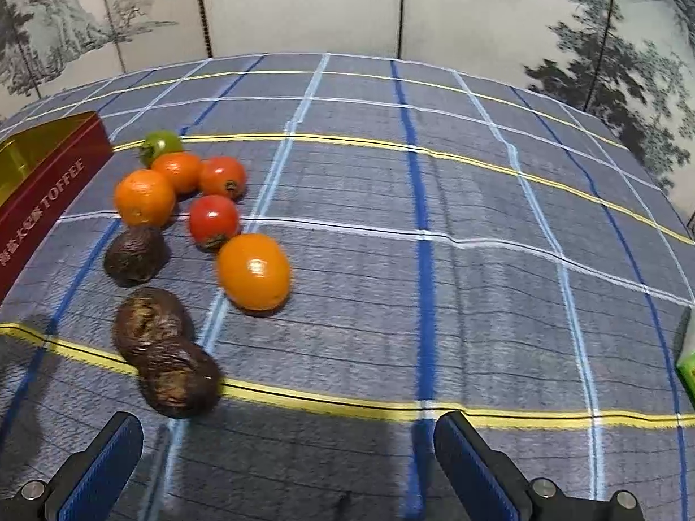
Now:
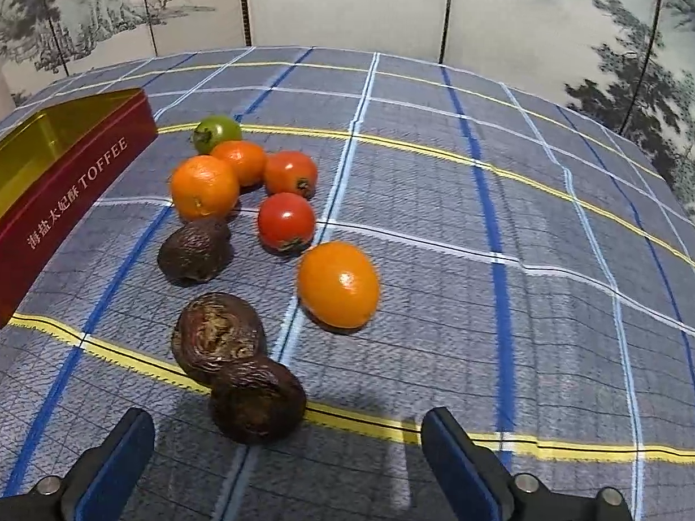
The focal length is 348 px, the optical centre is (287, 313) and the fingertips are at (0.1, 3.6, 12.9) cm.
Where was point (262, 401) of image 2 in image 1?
[177, 376]
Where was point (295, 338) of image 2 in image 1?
[220, 324]
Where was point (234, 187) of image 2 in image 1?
[170, 195]
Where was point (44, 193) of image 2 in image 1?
[11, 214]
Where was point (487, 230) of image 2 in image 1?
[415, 210]
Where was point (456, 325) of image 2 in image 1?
[376, 301]
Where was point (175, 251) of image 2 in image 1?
[115, 256]
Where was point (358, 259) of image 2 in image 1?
[268, 247]
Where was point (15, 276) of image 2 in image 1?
out of view
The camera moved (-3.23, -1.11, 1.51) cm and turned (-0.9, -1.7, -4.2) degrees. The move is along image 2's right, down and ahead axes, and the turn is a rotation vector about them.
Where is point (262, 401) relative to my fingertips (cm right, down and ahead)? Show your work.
Match in image 1: (177, 376)
Lens distortion: small
Corrected for the turn = (177, 376) rotated by (0.9, 1.7, 4.2) degrees = (184, 362)
Shift in x = 184 − 262 = -78 px
Pixels from centre = 184 − 287 = -103 px
Depth = (focal length × move right − pixels from centre × move ahead) / shift = (348 × (-3.23) − (-103) × 1.51) / (-78) = (-1124.04 − (-155.53)) / (-78) = -968.51 / (-78) = 12.4 cm
Right of the camera = (x − centre x) × depth / focal length = (262 − 287) × 12.4 / 348 = -0.9 cm
Down from the camera = (y − centre y) × depth / focal length = (401 − 313) × 12.4 / 348 = 3.1 cm
From the fingertips = (right, down, depth) − fingertips = (-0.9, 3.1, 12.4) − (0.1, 3.6, 12.9) = (-1.0, -0.5, -0.5) cm
Between the fingers? yes
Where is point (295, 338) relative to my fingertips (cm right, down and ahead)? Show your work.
Match in image 1: (220, 324)
Lens distortion: small
Corrected for the turn = (220, 324) rotated by (0.9, 1.7, 4.2) degrees = (230, 314)
Shift in x = 230 − 295 = -65 px
Pixels from centre = 230 − 287 = -57 px
Depth = (focal length × move right − pixels from centre × move ahead) / shift = (348 × (-3.23) − (-57) × 1.51) / (-65) = (-1124.04 − (-86.07)) / (-65) = -1037.97 / (-65) = 16.0 cm
Right of the camera = (x − centre x) × depth / focal length = (295 − 287) × 16.0 / 348 = 0.4 cm
Down from the camera = (y − centre y) × depth / focal length = (338 − 313) × 16.0 / 348 = 1.1 cm
From the fingertips = (right, down, depth) − fingertips = (0.4, 1.1, 16.0) − (0.1, 3.6, 12.9) = (0.3, -2.5, 3.1) cm
Between the fingers? no
